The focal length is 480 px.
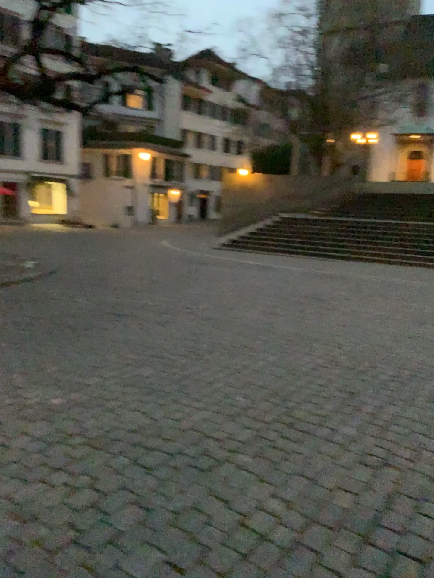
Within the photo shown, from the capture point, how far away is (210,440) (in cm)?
290

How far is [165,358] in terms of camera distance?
4.51 m

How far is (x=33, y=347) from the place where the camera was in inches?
182

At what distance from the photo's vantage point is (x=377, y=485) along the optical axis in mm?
2471

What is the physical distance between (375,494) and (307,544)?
22.0 inches

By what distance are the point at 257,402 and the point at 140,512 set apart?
1.53m

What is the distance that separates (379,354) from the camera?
4840 millimetres

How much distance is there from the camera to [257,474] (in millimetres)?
2537

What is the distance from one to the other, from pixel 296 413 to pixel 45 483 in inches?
67.5

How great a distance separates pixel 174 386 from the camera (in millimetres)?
3816

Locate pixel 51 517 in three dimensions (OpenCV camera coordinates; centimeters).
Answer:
(-72, 103, 212)

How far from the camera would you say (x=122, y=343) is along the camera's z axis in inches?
194

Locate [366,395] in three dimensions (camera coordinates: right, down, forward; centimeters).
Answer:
(117, 87, 375)

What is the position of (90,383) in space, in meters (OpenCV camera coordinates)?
(-0.98, 0.79, 3.77)

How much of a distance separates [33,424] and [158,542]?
4.51 feet

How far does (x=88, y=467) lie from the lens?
252cm

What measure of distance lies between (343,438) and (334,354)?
1.87 meters
